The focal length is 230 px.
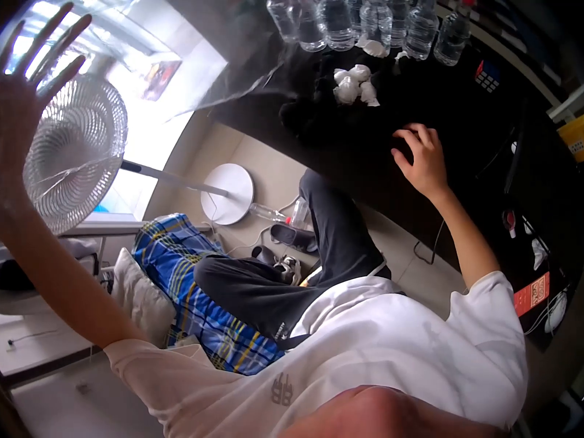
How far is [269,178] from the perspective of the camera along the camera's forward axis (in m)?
1.20

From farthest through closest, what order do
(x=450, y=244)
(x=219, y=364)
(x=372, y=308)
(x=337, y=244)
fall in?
(x=219, y=364), (x=337, y=244), (x=372, y=308), (x=450, y=244)

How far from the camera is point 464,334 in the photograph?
0.21 meters

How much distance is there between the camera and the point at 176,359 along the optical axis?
9.19 inches

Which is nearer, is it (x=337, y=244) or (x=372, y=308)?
(x=372, y=308)

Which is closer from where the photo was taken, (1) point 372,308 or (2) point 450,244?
(2) point 450,244

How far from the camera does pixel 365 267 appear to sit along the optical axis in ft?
1.79

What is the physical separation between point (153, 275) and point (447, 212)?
99.5cm

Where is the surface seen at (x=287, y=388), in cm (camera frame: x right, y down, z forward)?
(-0.5, 24.1, 25.4)

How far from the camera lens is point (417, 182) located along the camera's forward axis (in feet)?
1.16

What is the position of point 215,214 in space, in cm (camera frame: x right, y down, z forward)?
(-44.8, -2.7, 125.9)

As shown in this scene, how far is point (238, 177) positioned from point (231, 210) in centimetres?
19.7

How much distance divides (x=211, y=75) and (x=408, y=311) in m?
1.53

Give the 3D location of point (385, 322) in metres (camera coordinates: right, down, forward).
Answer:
(0.193, 0.210, 0.398)

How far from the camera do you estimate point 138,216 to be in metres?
1.31

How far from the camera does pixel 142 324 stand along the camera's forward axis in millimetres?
738

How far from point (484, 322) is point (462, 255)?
15.3cm

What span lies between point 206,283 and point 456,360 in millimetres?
658

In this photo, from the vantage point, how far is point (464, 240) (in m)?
0.32

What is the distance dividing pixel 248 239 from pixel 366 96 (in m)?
1.02

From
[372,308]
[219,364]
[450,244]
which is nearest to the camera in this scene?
[450,244]

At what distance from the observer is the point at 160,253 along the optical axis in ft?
2.55

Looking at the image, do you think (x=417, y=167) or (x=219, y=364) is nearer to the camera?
(x=417, y=167)
